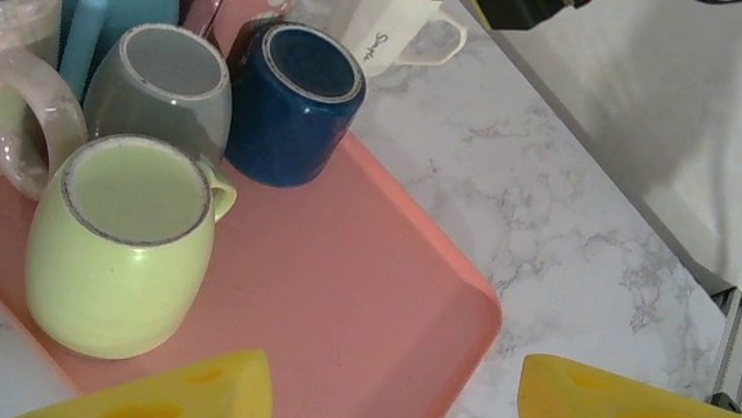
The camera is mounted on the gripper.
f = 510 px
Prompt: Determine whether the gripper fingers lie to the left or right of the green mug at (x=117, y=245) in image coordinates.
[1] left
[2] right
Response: [2]

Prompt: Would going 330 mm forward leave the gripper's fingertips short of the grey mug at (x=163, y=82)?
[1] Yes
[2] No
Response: [2]

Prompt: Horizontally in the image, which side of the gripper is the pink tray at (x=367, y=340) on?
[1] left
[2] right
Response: [1]

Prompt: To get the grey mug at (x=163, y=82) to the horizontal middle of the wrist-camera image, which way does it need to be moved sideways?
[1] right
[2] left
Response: [1]

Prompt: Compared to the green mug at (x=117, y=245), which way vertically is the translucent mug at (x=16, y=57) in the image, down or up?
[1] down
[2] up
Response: [2]

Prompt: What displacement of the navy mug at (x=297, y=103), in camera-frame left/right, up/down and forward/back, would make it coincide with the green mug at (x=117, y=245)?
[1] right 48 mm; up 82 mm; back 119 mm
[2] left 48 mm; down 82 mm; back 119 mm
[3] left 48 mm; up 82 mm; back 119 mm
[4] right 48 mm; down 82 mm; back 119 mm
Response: [2]

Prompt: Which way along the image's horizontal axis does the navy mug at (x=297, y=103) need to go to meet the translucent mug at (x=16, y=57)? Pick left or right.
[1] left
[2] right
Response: [1]

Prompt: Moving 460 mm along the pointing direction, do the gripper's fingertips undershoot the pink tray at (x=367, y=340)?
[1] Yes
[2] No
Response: [2]

